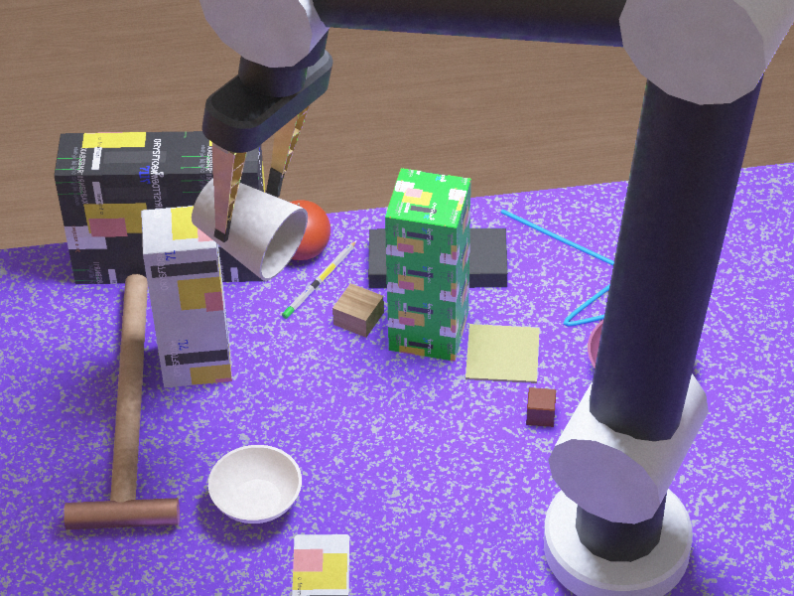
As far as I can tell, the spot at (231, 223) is 182 centimeters from the camera.
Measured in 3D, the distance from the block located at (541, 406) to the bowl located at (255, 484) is 30 centimeters.
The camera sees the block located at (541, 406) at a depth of 202 centimeters.
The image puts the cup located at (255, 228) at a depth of 181 centimeters.
